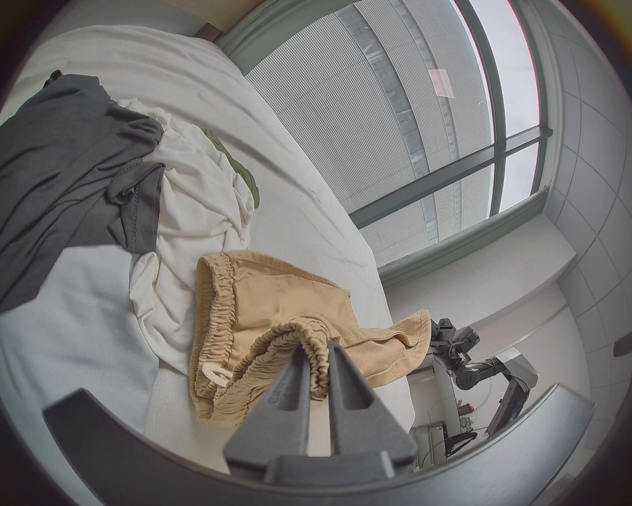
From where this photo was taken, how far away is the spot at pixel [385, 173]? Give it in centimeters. Approximately 124.0 cm.
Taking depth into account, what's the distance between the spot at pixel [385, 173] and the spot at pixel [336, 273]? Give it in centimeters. Approximately 110.4 cm.
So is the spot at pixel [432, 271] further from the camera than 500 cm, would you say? No.
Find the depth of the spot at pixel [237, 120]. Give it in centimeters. Approximately 36.7 cm.
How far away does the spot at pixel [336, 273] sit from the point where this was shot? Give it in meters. Approximately 0.536 m.
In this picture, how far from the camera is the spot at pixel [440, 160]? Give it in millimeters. Approximately 1139 mm.
